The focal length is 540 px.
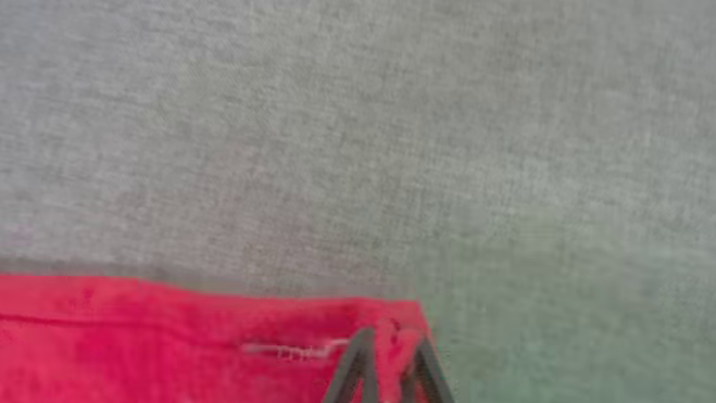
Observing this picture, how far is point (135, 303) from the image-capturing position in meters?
0.127

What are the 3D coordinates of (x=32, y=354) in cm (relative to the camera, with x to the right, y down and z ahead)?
(-7.6, 3.6, 12.3)

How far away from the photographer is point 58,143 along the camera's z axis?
152mm

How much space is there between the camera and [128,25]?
16.4cm

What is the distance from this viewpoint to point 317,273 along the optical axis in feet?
0.460

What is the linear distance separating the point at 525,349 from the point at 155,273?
3.88 inches

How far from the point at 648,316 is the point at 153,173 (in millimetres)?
140

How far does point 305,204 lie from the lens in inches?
5.76

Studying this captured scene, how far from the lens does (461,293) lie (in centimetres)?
13.9

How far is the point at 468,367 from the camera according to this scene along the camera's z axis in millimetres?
133

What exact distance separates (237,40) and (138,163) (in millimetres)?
46

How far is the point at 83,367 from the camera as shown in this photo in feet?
0.401

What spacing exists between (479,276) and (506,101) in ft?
0.173

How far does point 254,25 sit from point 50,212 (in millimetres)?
78

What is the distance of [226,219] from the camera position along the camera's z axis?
14.5cm

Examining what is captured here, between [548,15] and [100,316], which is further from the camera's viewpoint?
[548,15]

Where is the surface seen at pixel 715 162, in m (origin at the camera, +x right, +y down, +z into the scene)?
(0.105, -0.012, 0.153)

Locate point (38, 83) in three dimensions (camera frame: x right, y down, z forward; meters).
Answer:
(-0.091, -0.034, 0.158)

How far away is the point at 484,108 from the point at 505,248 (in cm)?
4.2
